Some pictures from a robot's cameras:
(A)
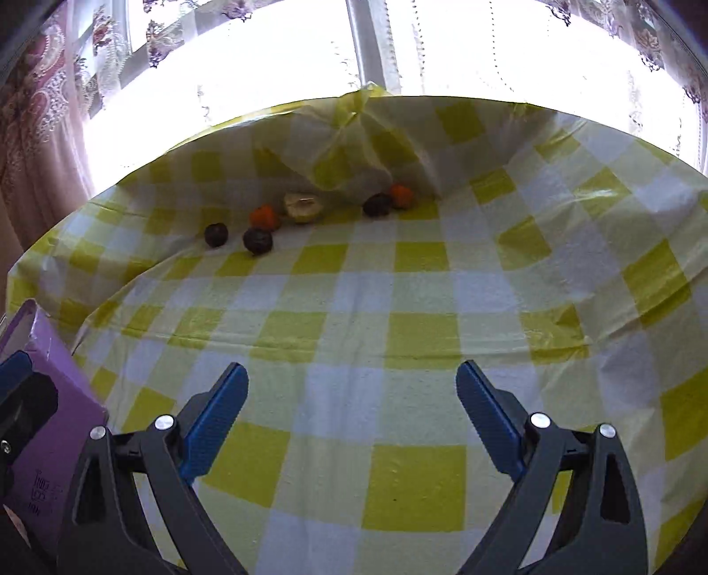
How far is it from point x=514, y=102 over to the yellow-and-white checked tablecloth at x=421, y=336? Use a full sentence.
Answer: Measured in 3D, the distance from point x=514, y=102 to the yellow-and-white checked tablecloth at x=421, y=336 is 0.364 m.
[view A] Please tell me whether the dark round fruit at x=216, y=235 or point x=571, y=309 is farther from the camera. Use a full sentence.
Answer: Checking the dark round fruit at x=216, y=235 against point x=571, y=309, the farther from the camera turns out to be the dark round fruit at x=216, y=235.
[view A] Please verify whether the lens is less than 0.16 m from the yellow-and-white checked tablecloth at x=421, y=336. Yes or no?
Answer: no
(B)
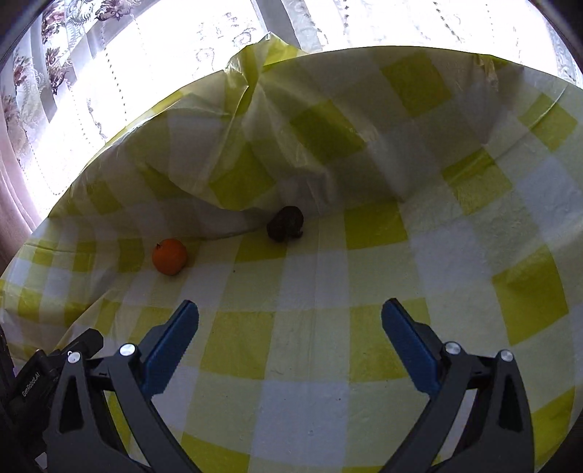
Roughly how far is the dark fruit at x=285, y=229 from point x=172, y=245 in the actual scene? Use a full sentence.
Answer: The actual distance between the dark fruit at x=285, y=229 and point x=172, y=245 is close to 0.131 m.
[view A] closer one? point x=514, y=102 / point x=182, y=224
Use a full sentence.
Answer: Between point x=514, y=102 and point x=182, y=224, the lens is nearest to point x=514, y=102.
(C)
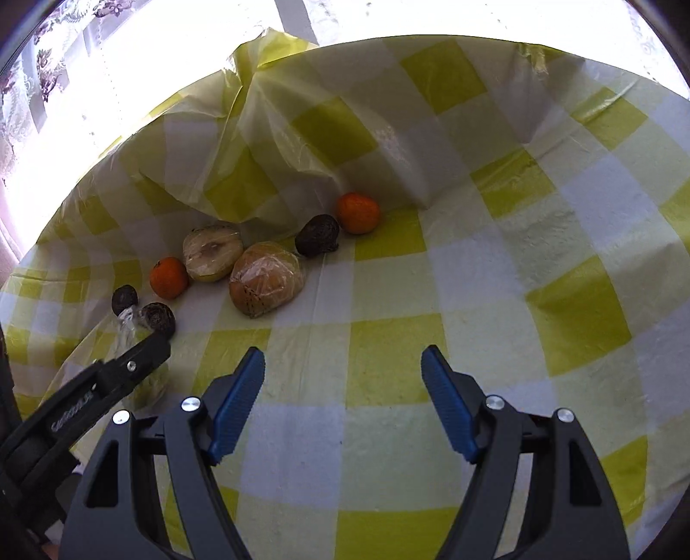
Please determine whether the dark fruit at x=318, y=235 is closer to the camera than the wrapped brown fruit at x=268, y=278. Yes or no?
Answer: no
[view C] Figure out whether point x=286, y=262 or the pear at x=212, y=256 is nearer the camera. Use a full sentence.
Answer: Of the pear at x=212, y=256 and point x=286, y=262, the one in front from the camera's view is point x=286, y=262.
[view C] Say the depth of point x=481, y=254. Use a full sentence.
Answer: Measured from the camera, point x=481, y=254 is 0.167 m away.
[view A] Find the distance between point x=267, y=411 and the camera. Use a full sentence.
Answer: The camera's distance to point x=267, y=411 comes out to 0.177 m.
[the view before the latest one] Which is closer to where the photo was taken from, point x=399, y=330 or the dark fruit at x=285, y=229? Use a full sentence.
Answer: Depth-wise, of point x=399, y=330 and the dark fruit at x=285, y=229, the nearer is point x=399, y=330.
